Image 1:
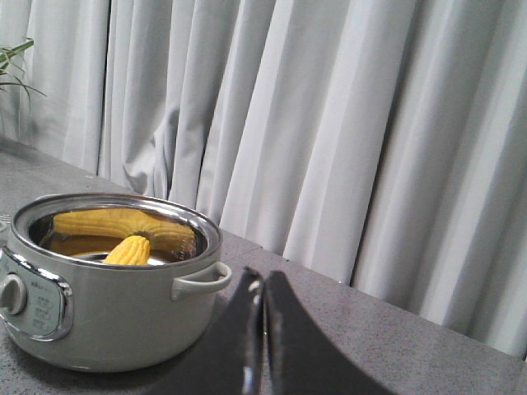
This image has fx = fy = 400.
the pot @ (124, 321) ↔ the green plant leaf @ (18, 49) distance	117.6 cm
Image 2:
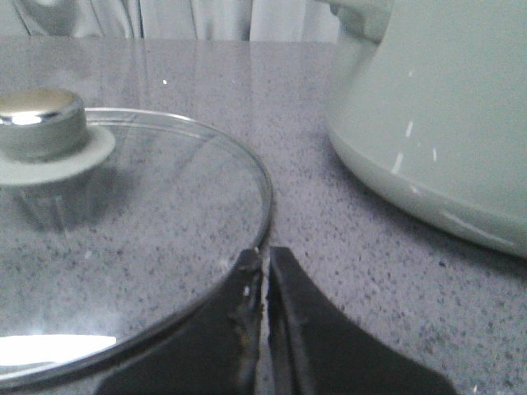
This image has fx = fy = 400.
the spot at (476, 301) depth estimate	18.5 cm
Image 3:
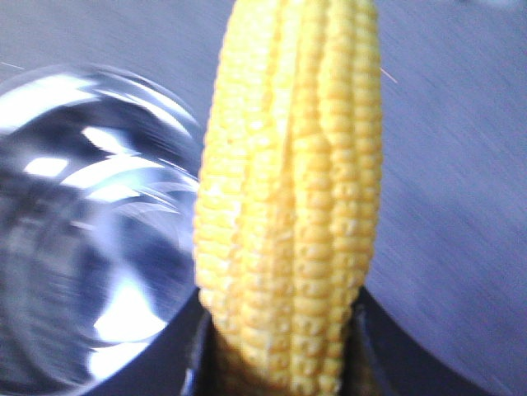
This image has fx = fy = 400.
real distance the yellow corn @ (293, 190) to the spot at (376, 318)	3.0 cm
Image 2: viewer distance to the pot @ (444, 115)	17.9 cm
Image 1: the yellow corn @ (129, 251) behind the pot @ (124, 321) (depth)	13.1 cm
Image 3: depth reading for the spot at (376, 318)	7.9 cm
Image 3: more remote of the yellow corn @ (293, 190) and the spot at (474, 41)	The spot at (474, 41)
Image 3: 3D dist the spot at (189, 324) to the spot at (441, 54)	41.1 cm
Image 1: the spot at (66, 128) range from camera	124.2 cm
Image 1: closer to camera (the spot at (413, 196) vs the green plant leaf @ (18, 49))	The spot at (413, 196)
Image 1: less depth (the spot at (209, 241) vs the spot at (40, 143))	The spot at (209, 241)
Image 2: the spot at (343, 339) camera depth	6.7 cm
